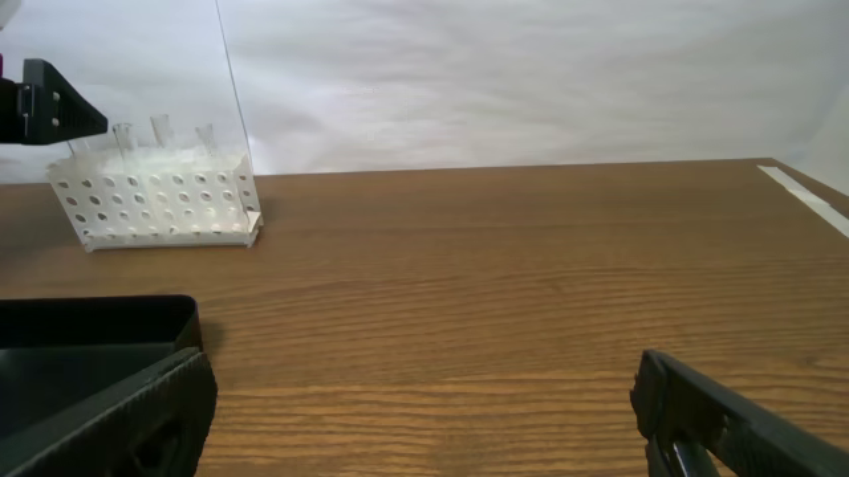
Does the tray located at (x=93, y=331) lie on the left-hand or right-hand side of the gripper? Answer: Left.
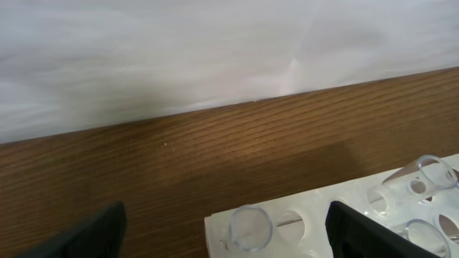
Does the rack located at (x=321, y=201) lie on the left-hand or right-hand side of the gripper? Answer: Right.
